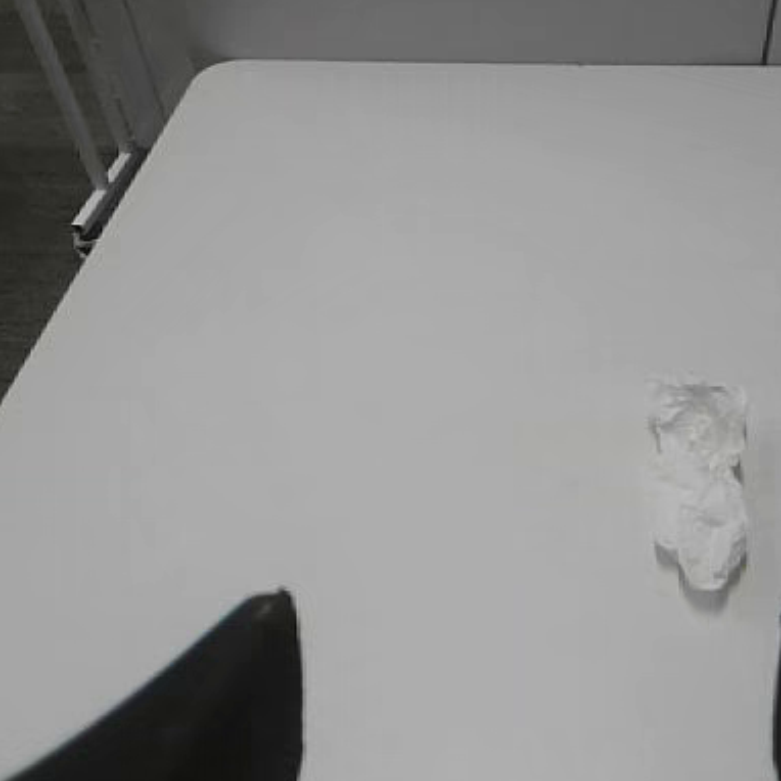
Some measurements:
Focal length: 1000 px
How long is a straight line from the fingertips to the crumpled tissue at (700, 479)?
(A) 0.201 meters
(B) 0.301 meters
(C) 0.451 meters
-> (B) 0.301 meters
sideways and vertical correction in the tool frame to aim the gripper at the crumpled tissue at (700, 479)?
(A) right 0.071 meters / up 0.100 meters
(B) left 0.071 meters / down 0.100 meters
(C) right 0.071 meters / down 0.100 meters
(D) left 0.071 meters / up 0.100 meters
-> (C) right 0.071 meters / down 0.100 meters
